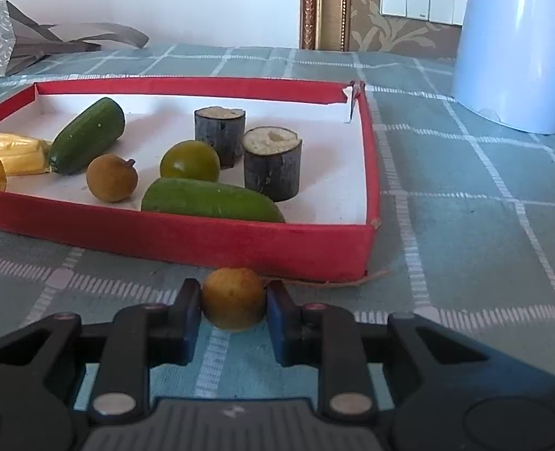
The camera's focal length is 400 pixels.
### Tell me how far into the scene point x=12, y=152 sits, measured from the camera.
About 242 mm from the camera.

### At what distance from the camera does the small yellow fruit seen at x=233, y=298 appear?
Depth: 132 mm.

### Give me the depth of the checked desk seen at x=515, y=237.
226 mm.

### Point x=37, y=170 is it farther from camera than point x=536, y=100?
nope

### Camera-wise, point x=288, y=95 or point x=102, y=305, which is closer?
Point x=102, y=305 sits closer.

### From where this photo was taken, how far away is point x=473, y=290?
Estimated at 191 mm.

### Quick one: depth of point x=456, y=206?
Roughly 252 mm from the viewpoint.

